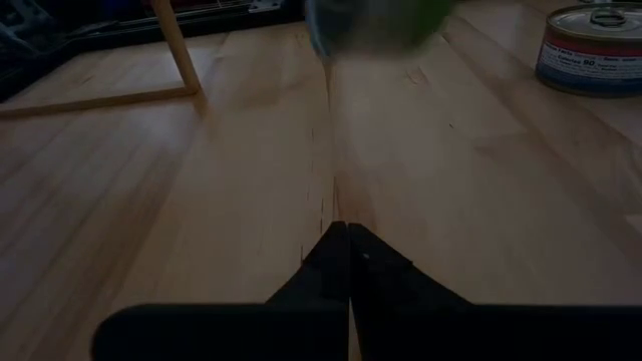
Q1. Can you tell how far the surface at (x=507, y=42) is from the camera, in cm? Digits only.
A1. 34.1

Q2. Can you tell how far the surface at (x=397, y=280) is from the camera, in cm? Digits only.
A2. 6.7

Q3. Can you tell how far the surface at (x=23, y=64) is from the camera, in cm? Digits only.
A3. 41.5

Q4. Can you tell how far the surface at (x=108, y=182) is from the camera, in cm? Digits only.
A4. 23.0

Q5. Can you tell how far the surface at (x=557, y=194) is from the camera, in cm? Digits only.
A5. 17.3

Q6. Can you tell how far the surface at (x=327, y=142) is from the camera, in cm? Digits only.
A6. 23.5

